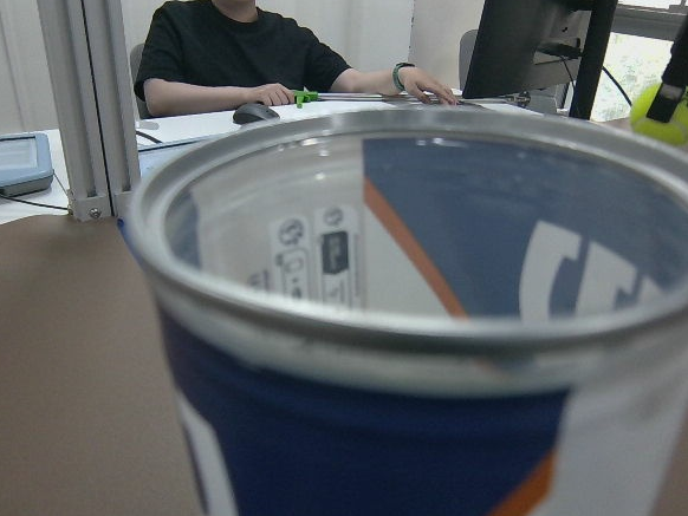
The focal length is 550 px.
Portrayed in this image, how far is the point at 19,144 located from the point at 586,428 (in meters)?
1.036

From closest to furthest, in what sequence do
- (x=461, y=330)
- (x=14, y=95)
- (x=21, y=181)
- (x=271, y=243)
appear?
1. (x=461, y=330)
2. (x=271, y=243)
3. (x=21, y=181)
4. (x=14, y=95)

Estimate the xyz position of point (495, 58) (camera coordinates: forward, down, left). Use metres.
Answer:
(0.946, -0.343, -0.260)

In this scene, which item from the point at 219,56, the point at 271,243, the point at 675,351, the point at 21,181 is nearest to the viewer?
the point at 675,351

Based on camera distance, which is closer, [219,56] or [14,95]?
[219,56]

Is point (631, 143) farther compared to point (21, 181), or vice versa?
point (21, 181)

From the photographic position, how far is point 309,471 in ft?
0.326

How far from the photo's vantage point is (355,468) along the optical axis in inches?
3.82

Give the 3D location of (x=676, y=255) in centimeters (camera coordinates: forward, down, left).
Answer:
(15.0, -0.1, -9.0)

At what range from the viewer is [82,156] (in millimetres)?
491

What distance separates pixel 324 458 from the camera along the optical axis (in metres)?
0.097

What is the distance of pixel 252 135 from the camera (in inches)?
6.60

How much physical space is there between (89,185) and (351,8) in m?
2.198

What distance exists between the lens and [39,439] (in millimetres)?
293

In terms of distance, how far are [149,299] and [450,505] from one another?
0.357 metres

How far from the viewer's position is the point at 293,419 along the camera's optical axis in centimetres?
9.6

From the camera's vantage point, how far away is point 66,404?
1.042ft

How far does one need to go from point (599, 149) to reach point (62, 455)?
11.41 inches

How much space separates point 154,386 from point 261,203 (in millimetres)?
217

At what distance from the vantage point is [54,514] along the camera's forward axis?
10.09 inches

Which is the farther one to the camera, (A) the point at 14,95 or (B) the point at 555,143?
(A) the point at 14,95

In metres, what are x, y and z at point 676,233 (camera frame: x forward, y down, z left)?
(0.150, -0.007, -0.090)

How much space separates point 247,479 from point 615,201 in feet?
0.423
